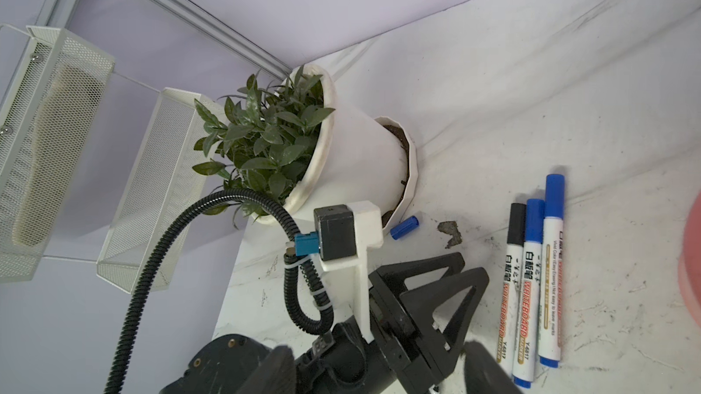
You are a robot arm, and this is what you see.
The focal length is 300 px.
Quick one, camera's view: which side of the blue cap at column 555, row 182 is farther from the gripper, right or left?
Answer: right
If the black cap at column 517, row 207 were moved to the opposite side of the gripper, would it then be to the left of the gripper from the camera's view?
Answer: yes
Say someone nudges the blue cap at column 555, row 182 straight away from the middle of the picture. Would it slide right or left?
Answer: right
